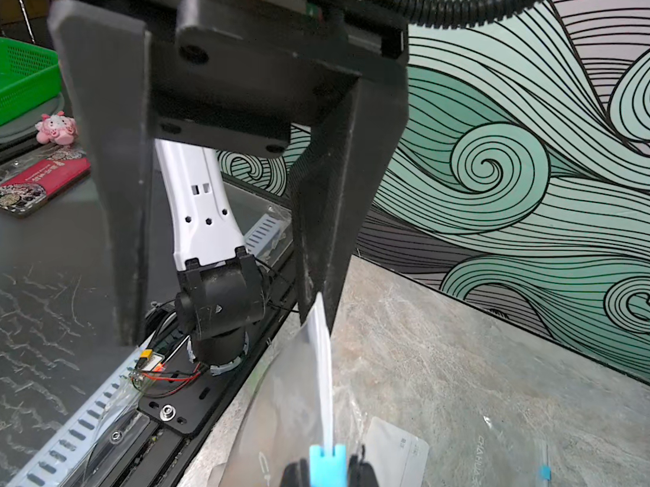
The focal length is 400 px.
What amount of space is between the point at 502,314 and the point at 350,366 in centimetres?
31.9

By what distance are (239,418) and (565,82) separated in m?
0.536

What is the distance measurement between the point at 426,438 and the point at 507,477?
10.0 centimetres

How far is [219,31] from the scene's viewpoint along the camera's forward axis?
10.2 centimetres

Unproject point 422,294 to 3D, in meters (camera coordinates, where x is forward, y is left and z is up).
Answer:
(0.649, -0.162, -0.080)

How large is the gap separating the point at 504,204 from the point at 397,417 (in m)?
0.327

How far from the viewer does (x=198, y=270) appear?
15.15 inches

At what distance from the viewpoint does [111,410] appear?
16.93 inches

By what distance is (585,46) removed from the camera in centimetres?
45.5

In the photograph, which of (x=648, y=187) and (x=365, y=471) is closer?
(x=365, y=471)

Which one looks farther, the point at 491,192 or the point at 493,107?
the point at 491,192

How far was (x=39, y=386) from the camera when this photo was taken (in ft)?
1.434

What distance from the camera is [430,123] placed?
0.574 metres

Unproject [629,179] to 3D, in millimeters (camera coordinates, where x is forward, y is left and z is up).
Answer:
(502, -392, 76)

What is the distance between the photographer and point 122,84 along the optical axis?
0.099 metres

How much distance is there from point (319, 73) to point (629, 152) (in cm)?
53.5

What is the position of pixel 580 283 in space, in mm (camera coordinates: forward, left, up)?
(596, -393, -57)

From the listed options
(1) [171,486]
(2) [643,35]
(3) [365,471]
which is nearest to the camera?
(3) [365,471]

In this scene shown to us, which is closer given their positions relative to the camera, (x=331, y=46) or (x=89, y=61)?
(x=89, y=61)

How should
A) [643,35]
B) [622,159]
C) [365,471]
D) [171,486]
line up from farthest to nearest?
[622,159]
[643,35]
[171,486]
[365,471]

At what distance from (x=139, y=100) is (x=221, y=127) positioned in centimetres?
4.5

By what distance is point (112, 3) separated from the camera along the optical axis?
0.106 m

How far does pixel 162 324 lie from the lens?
505 mm
